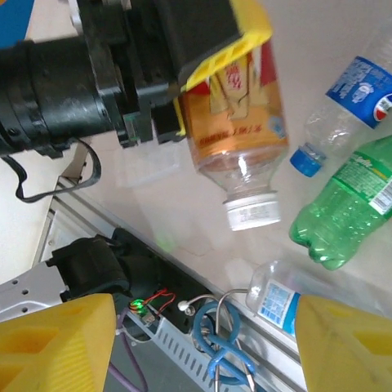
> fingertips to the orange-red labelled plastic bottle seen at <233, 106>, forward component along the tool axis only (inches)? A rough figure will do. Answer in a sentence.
The orange-red labelled plastic bottle seen at <233, 106> is 4 inches ahead.
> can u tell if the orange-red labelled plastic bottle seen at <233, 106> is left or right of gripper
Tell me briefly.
That's right.
